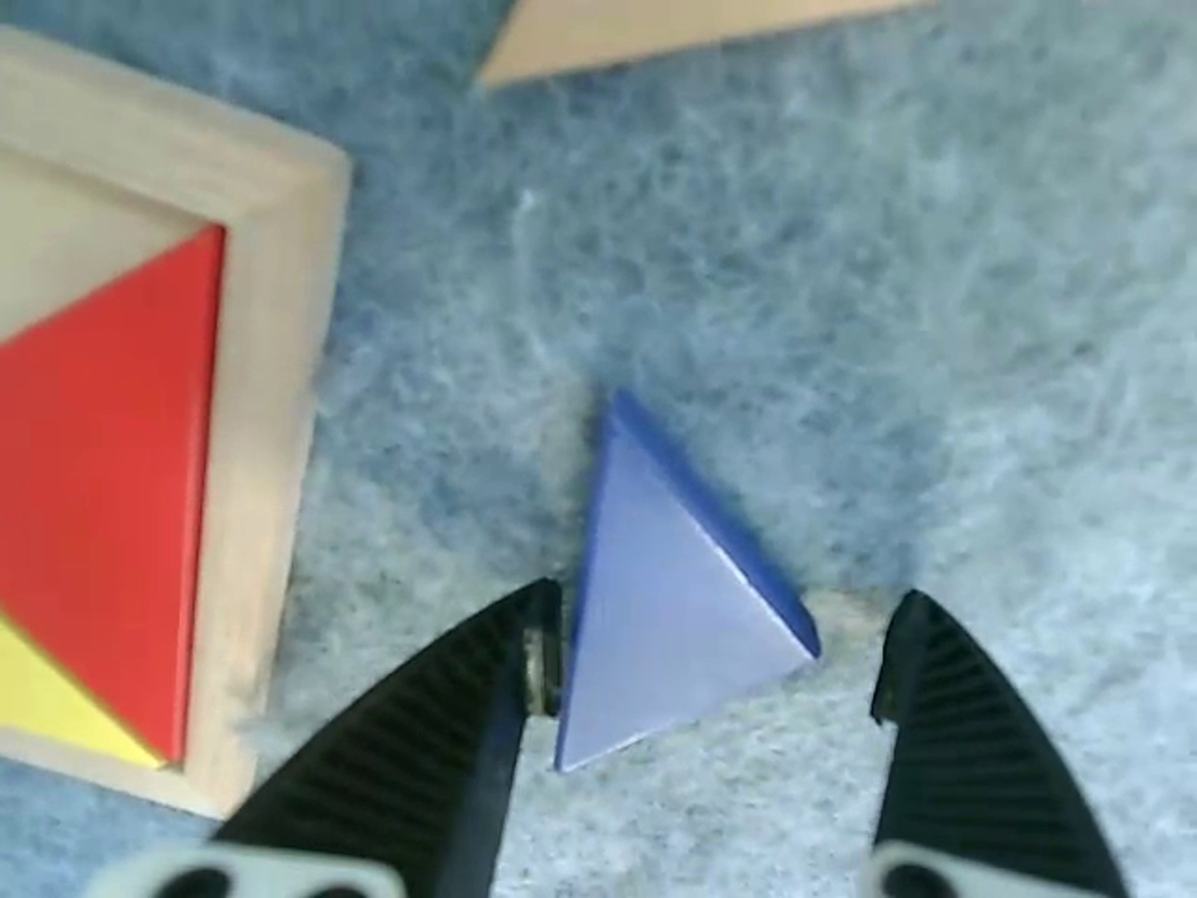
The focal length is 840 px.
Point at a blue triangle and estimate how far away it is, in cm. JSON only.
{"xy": [687, 622], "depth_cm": 11.9}
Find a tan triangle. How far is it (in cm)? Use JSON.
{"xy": [550, 36], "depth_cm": 8.0}
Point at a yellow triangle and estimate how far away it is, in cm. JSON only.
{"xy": [43, 702], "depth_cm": 13.6}
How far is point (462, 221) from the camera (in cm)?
10.0
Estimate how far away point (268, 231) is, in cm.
9.4
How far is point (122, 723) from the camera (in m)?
0.136
